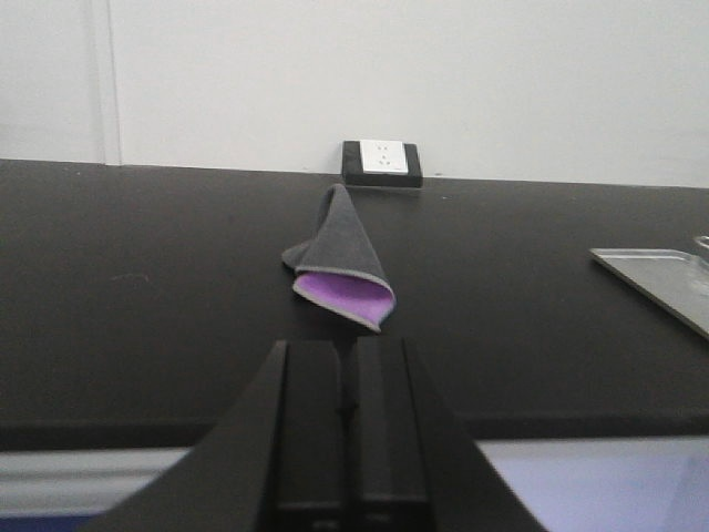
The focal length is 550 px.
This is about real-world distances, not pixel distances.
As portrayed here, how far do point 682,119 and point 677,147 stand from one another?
60 millimetres

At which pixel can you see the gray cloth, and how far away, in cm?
(338,249), 54.2 cm

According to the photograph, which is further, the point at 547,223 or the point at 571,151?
the point at 571,151

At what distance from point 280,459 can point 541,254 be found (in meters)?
0.717

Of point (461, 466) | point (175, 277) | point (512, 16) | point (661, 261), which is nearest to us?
point (461, 466)

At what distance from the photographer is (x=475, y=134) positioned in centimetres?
109.6

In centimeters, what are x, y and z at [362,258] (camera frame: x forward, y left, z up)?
(53.1, -2.0, -1.6)

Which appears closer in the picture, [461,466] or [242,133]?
[461,466]

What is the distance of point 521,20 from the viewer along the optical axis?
1.033 m

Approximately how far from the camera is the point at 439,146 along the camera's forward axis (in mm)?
1096

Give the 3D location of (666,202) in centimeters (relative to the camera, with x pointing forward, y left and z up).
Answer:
(106.0, -62.2, 7.6)

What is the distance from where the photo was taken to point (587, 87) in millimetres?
1090

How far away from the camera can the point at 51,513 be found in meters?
0.425

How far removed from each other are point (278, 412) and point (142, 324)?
0.442 meters

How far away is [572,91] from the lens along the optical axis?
1089mm

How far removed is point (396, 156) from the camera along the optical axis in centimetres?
103.9

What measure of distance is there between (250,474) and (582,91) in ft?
3.857

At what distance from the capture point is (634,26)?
3.479 ft
